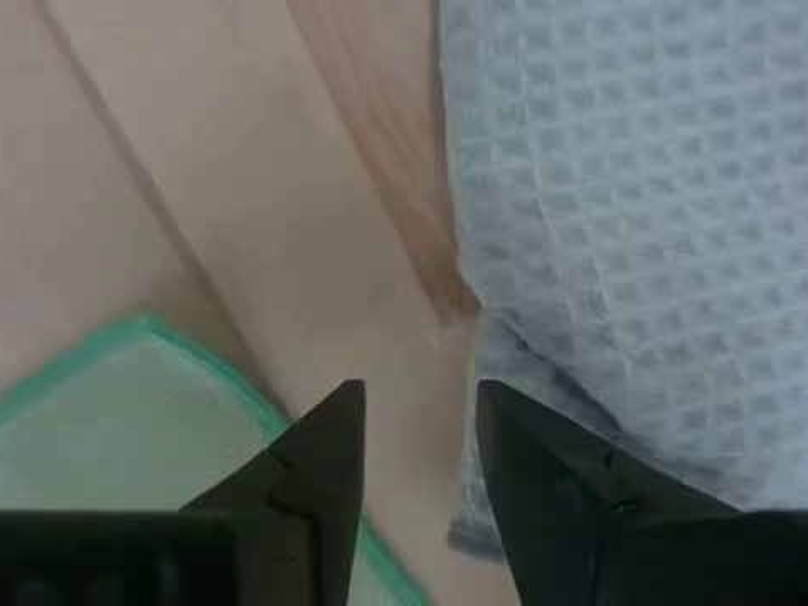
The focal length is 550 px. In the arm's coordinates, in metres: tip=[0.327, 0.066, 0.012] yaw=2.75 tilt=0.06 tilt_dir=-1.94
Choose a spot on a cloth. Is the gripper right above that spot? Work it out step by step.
Cloth: at (675, 127)
Where the gripper would land: (411, 351)
Offset right in the image ≈ 0.056 m
Offset up in the image ≈ 0.053 m
Image right, in the arm's axes = (cos(yaw), sin(yaw)) = (cos(2.75), sin(2.75)) = (-0.924, 0.382)
Image up, in the arm's axes = (-sin(yaw), cos(yaw)) = (-0.382, -0.924)
Move = offset right × image right + offset up × image up = 0.056 × (-0.924, 0.382) + 0.053 × (-0.382, -0.924) = (-0.072, -0.028) m
New position = tip + move = (0.327, 0.066) + (-0.072, -0.028) = (0.255, 0.038) m
Length of the move = √((-0.072)² + (-0.028)²) = 0.077 m
Lined up (within 0.02 m)? 0.077 ≥ 0.02, so no
